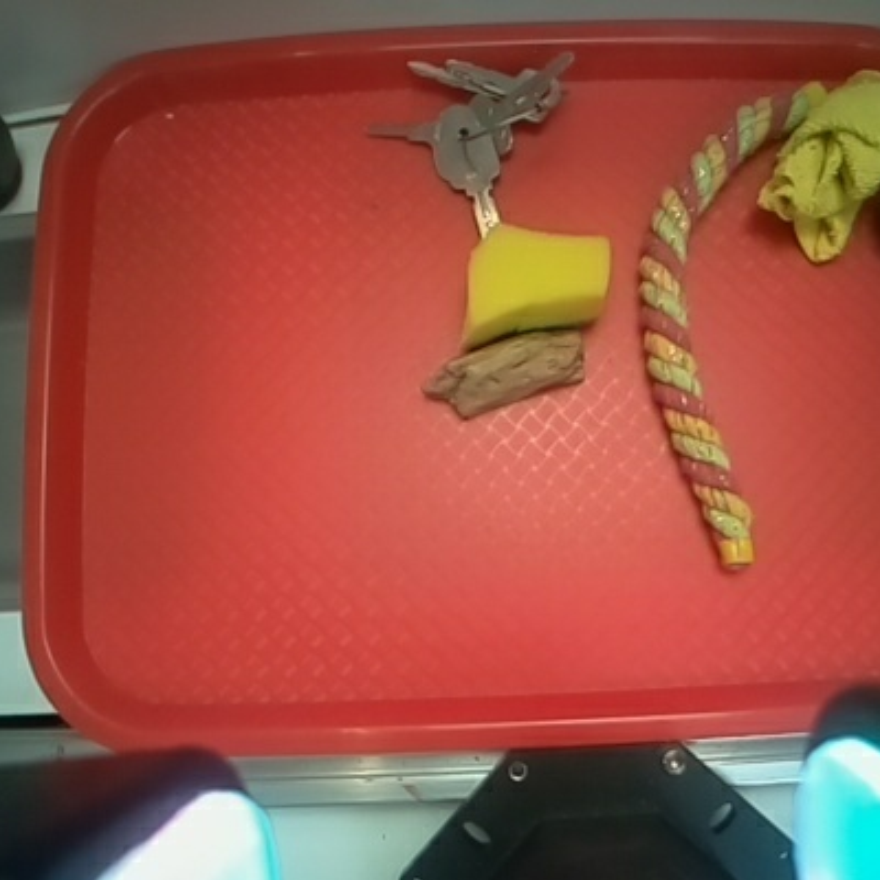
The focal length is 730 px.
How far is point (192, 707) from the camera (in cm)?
29.1
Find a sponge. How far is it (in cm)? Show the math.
Position in the image: (531, 280)
Edges: (466, 284), (606, 296)
Apparent span = √((606 - 466)² + (296 - 284)²) = 141 px
Actual span ≈ 5.5 cm
Distance = focal length · actual span / apparent span = 730 · 5.5 / 141 = 28.5 cm
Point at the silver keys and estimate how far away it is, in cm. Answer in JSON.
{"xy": [476, 124], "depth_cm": 31.0}
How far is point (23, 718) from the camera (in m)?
0.30
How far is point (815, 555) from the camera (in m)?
0.30
